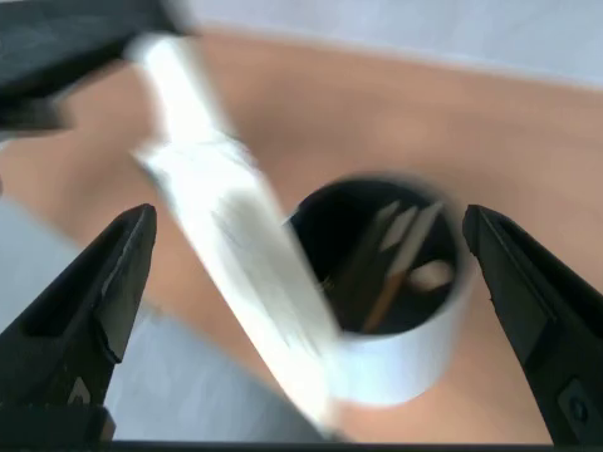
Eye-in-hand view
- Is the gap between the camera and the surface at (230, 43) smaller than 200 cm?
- yes
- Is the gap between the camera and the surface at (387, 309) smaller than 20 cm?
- no
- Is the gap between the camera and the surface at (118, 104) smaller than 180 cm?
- yes
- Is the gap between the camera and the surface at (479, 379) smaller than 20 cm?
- no
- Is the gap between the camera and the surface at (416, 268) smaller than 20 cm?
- no
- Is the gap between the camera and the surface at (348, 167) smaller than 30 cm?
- no
